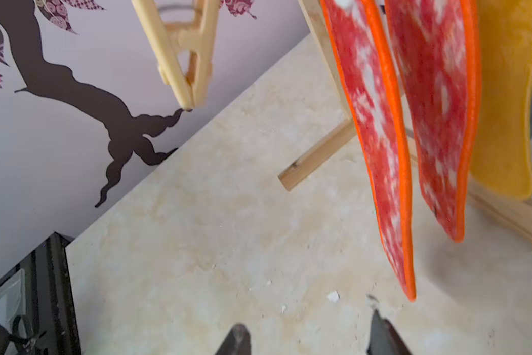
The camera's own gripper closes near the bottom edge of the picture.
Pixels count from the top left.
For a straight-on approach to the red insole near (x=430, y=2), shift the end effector 6 centimeters right and 7 centimeters up.
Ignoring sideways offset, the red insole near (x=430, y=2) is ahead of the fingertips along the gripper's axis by 11 centimeters.
